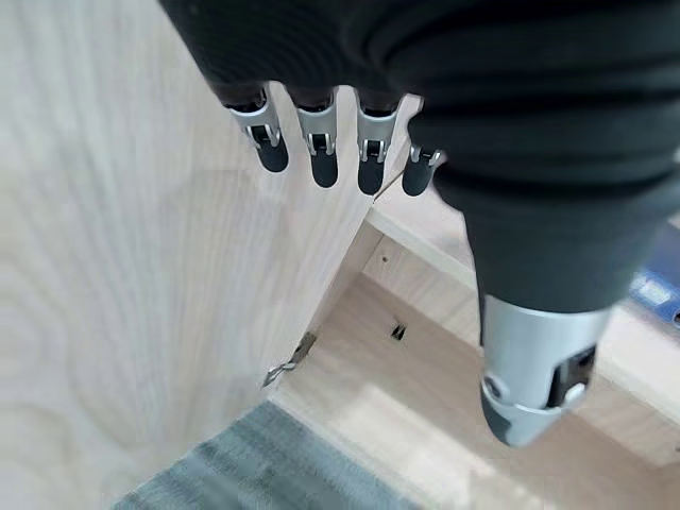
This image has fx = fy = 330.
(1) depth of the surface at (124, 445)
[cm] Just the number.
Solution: 30.7
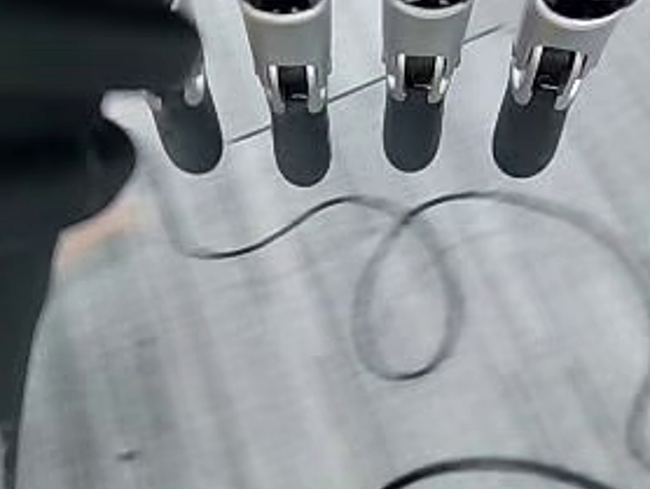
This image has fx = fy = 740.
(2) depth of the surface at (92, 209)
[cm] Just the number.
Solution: 6.6
